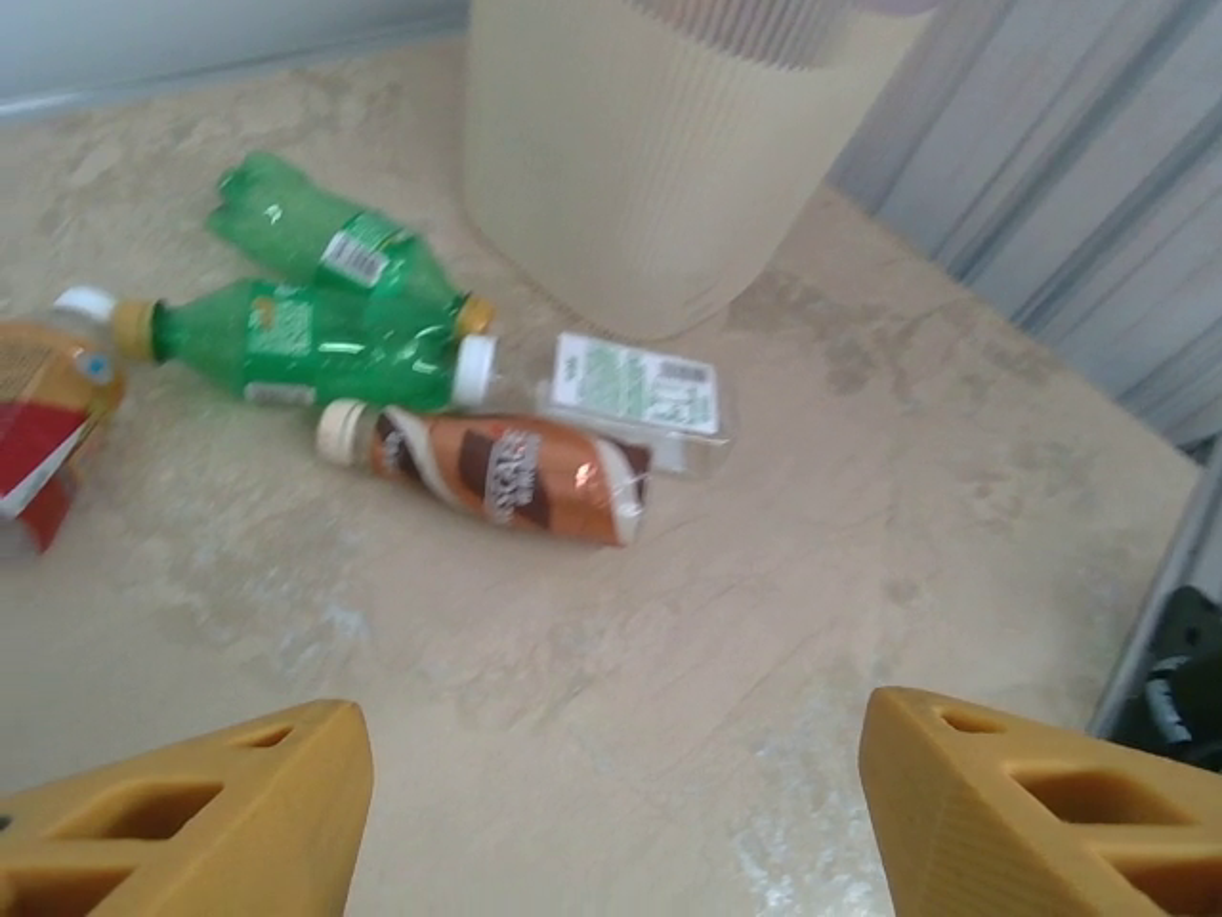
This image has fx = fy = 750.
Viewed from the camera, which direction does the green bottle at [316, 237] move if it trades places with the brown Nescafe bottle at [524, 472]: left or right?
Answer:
right
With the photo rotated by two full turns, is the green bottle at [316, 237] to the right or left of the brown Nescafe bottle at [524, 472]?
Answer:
left
